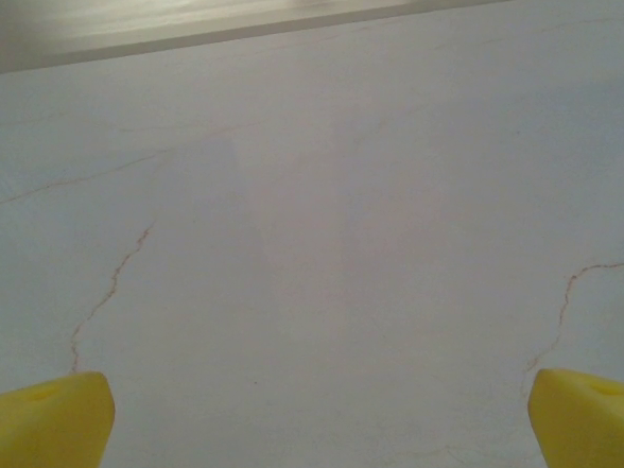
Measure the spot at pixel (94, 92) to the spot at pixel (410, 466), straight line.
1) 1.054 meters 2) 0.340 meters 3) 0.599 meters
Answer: 2
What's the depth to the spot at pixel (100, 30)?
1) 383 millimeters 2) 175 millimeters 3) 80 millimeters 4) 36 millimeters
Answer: 1
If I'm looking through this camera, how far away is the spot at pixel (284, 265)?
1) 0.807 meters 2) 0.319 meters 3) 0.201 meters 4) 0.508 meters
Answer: 3
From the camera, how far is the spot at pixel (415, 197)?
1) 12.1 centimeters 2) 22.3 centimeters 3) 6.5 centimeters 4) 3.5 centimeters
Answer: 2
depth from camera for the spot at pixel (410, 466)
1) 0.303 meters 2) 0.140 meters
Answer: 2
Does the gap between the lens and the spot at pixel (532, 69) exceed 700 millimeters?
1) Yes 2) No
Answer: 2
